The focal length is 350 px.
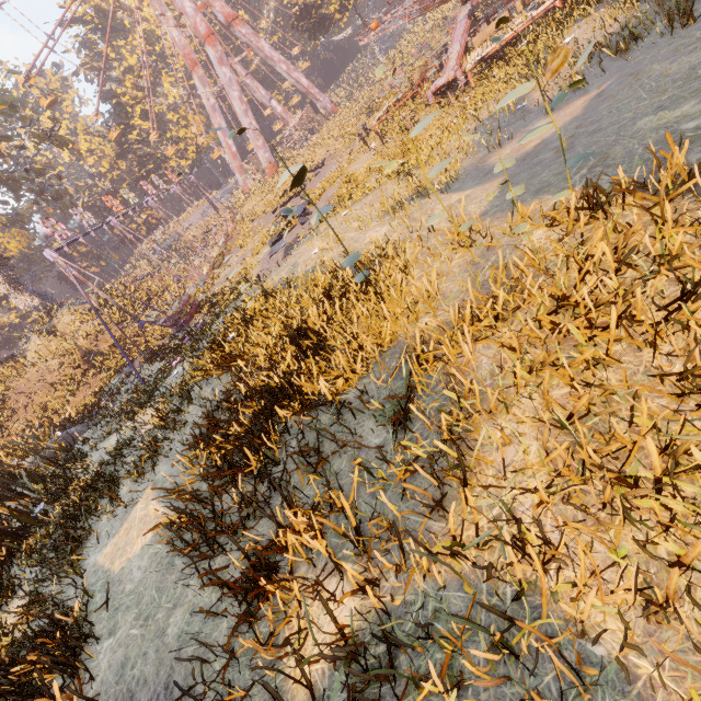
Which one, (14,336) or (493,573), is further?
(14,336)

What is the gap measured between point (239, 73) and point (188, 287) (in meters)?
38.6

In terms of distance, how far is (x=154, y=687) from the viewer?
325 centimetres

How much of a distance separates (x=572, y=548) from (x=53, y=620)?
20.5 ft

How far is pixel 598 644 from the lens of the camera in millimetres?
1741

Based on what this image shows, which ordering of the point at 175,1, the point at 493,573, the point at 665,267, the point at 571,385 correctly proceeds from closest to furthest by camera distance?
the point at 493,573 < the point at 571,385 < the point at 665,267 < the point at 175,1

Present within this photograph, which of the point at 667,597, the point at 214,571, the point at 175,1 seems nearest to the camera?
the point at 667,597

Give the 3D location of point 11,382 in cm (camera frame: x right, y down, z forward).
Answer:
(-2317, 221, 2395)

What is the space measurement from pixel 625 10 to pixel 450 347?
10.1m

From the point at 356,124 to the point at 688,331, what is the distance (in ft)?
108

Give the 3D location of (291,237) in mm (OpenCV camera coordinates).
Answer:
(-2876, -5564, 17203)

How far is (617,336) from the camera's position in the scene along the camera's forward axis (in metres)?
2.40

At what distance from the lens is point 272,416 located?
488cm

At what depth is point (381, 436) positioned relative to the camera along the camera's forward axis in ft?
11.5

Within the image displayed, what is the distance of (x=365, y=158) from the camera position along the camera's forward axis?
17203 mm

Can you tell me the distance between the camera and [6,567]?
6863mm

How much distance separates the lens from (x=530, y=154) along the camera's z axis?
6.18 metres

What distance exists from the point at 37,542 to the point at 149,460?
3.51m

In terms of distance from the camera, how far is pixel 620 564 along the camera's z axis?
186 centimetres

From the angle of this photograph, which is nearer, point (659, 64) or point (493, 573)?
point (493, 573)

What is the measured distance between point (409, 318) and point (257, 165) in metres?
50.1

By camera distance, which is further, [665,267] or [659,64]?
[659,64]

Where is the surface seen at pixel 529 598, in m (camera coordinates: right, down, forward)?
(1.03, 1.43, 2.02)
